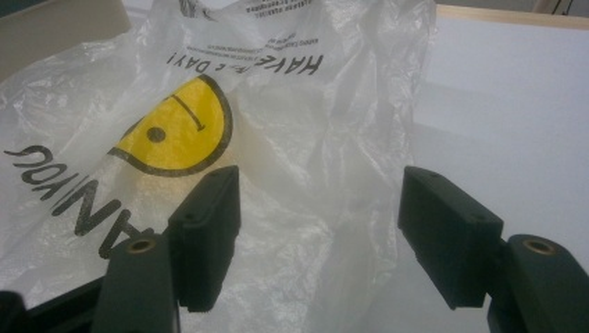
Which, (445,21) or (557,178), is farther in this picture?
(445,21)

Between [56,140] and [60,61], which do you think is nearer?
[56,140]

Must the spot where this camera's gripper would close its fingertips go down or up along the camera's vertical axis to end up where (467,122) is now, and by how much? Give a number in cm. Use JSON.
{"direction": "up", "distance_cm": 4.1}

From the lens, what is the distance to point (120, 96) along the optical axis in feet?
0.99

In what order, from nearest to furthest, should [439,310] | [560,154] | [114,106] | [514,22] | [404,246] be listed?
[439,310]
[404,246]
[560,154]
[114,106]
[514,22]

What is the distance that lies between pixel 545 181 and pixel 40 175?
0.37 m

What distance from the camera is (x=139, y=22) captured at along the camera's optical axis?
437mm

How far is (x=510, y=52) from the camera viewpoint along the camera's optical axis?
0.30 m

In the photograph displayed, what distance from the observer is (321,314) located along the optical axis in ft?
0.50

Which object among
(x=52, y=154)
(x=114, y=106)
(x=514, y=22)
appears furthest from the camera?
(x=514, y=22)

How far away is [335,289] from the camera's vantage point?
16.1 centimetres

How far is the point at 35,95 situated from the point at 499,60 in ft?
1.51

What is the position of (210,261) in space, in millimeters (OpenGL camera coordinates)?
(-20, -23, -71)

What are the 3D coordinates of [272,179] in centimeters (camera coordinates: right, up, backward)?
(-1.4, -0.9, -19.8)

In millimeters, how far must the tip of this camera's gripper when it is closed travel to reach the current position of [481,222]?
57

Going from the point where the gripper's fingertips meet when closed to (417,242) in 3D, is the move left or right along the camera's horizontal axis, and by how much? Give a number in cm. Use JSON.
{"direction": "right", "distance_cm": 2.7}

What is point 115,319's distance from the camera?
1.87 inches

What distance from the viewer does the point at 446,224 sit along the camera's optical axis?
0.245 feet

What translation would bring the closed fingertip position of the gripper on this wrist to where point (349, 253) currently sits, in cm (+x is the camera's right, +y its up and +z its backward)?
(2.3, -4.3, -6.0)

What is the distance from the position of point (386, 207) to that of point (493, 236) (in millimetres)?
120

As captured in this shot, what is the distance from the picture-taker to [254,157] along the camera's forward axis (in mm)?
205

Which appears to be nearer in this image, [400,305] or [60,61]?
[400,305]

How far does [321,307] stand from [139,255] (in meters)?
0.12

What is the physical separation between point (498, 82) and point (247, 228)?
25.4cm

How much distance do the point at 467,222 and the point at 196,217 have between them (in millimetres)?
62

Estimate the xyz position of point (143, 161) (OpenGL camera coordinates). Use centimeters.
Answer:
(-9.8, 0.3, -19.7)

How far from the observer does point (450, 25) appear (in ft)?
1.13
